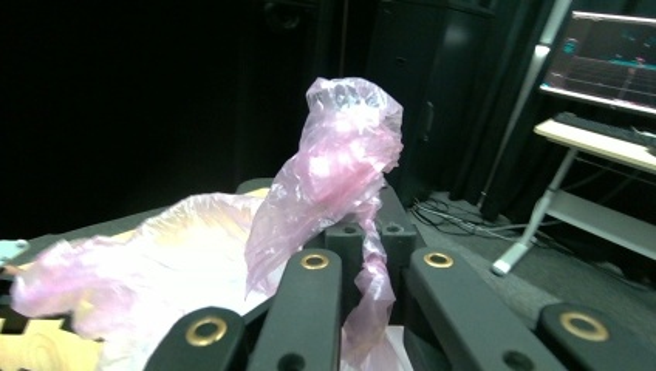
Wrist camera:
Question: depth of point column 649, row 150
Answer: 130.0 cm

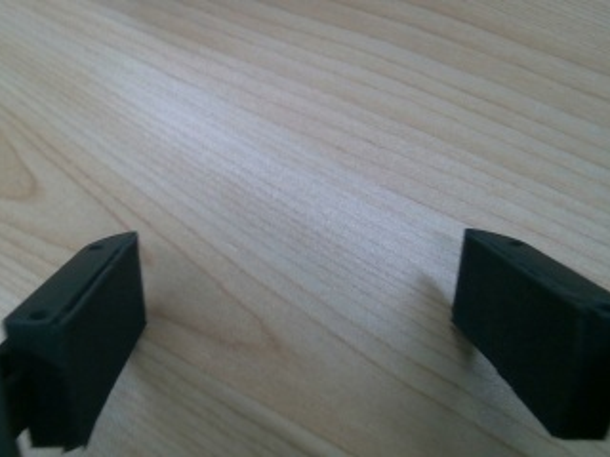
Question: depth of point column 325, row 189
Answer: 11.9 cm

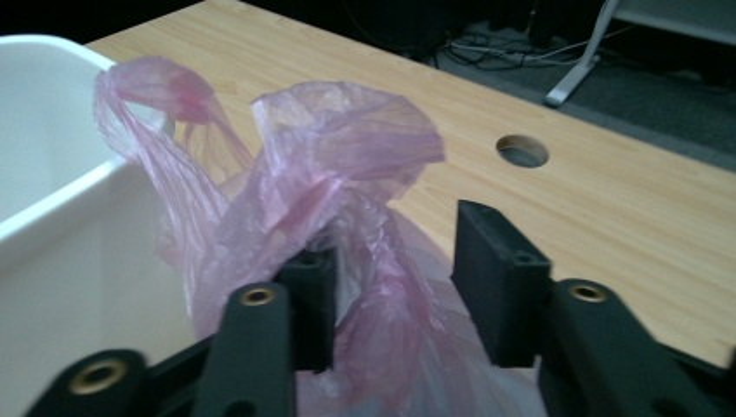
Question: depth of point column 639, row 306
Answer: 25.8 cm

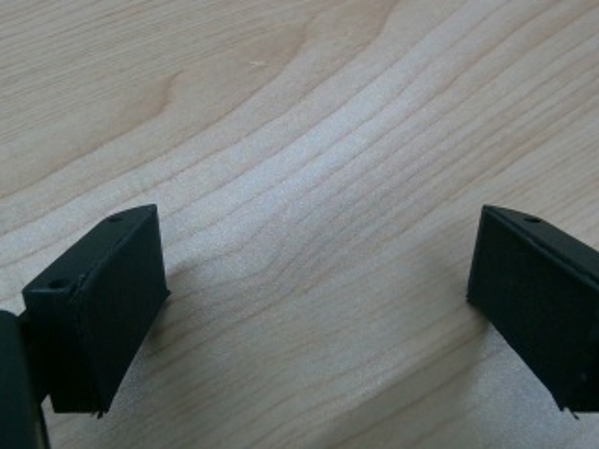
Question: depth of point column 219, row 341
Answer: 9.6 cm

